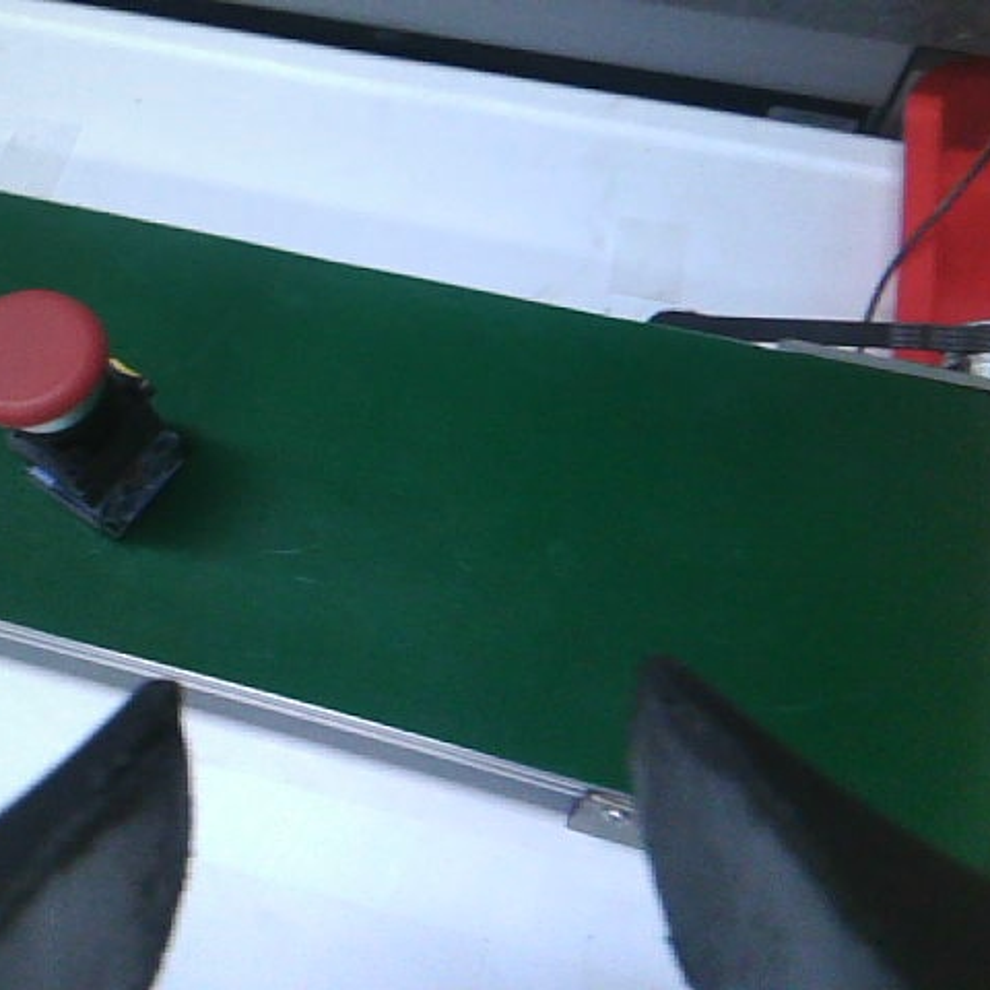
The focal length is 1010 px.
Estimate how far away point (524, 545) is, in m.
0.300
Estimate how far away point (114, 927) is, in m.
0.067
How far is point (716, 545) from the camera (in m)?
0.298
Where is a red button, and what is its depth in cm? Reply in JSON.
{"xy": [27, 359], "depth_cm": 24.1}
